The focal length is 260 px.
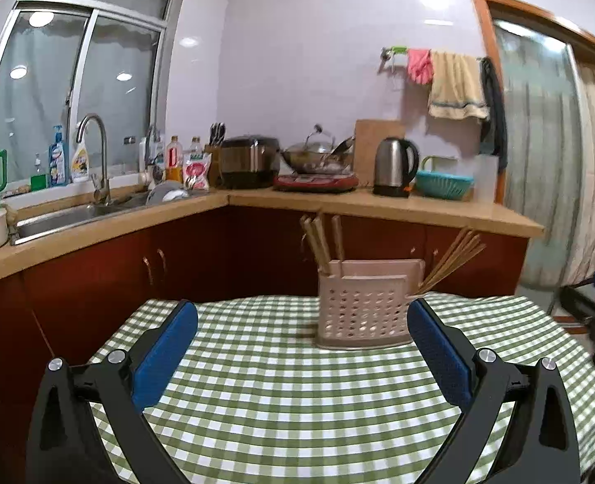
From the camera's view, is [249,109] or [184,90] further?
[249,109]

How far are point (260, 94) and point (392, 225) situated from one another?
1.178m

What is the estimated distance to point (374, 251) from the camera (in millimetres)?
779

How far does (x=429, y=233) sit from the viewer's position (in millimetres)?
692

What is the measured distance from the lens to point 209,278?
35.80 inches

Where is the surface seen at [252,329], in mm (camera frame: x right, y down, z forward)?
(-88, 170, 468)

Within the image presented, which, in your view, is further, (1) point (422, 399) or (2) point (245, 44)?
(2) point (245, 44)

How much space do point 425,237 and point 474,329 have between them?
34.5 centimetres

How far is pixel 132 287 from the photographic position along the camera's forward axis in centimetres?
58.9

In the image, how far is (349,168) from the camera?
4.086ft

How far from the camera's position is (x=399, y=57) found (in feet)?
3.177

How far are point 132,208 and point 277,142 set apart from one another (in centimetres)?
72.3

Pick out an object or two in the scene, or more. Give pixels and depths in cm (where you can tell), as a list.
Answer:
- rice cooker (247,162): 102.2 cm
- sink (68,216)
- L-shaped kitchen counter (386,208): 71.5 cm
- pinkish perforated utensil holder (363,311): 38.8 cm
- green checked cloth (287,398): 31.1 cm
- kettle (394,166): 86.7 cm

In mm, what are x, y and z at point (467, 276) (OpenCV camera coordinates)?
(536, 114, 671)

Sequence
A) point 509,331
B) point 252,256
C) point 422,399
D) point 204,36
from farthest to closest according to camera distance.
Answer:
1. point 204,36
2. point 252,256
3. point 509,331
4. point 422,399

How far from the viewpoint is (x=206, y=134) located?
56.07 inches

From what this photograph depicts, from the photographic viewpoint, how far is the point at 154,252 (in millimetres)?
662

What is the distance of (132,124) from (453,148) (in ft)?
5.736
